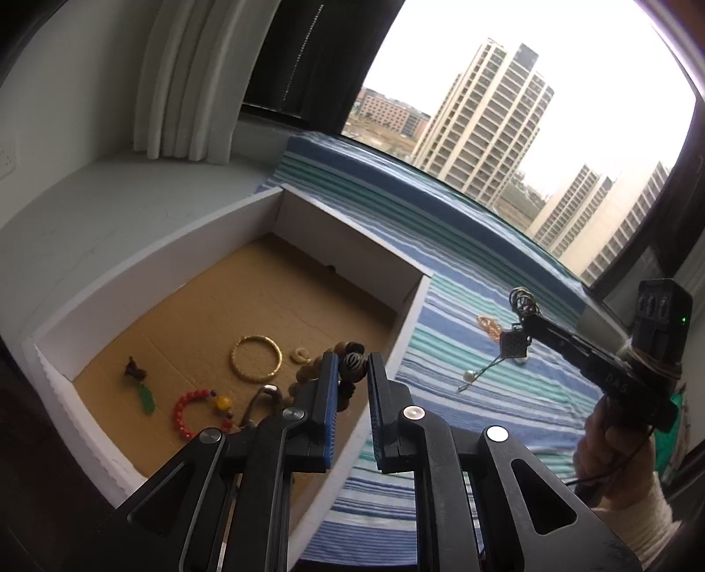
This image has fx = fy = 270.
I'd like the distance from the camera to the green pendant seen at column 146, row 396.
22.5 centimeters
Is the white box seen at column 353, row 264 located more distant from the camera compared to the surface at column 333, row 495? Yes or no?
yes
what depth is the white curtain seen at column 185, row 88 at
46.2 centimeters
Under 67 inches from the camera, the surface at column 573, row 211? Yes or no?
yes
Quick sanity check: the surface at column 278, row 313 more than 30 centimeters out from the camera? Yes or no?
yes
